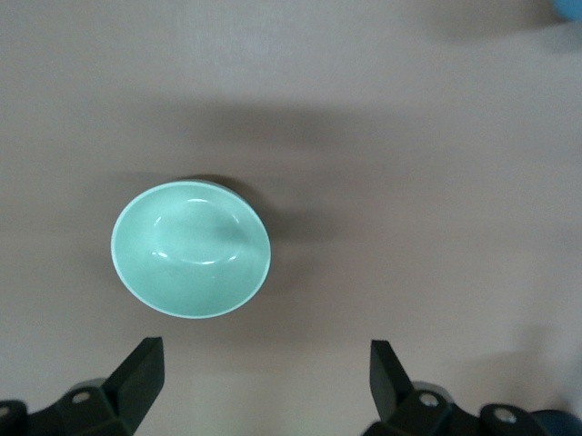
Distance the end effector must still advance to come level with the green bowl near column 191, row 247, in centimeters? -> That'd be 19.0 cm.
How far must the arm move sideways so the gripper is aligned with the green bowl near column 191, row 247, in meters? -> Approximately 0.089 m to the left.
